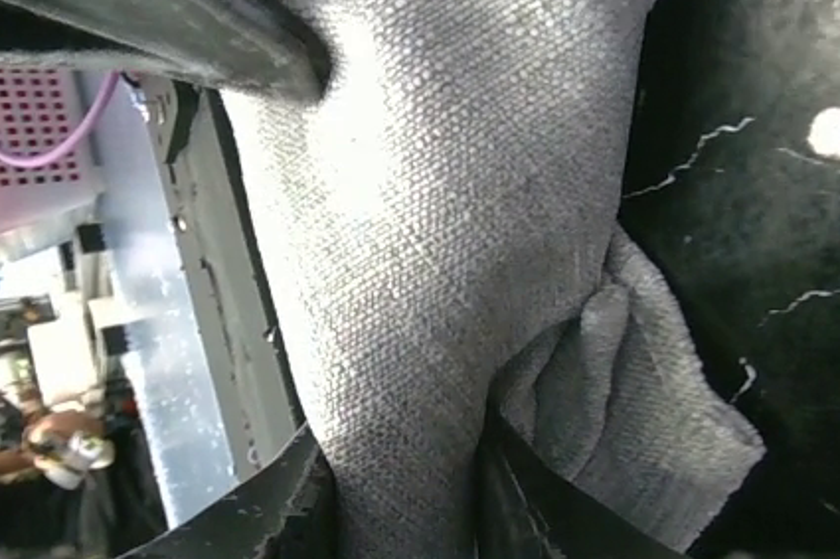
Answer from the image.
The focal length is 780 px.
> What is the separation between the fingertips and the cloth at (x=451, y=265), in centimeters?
5.5
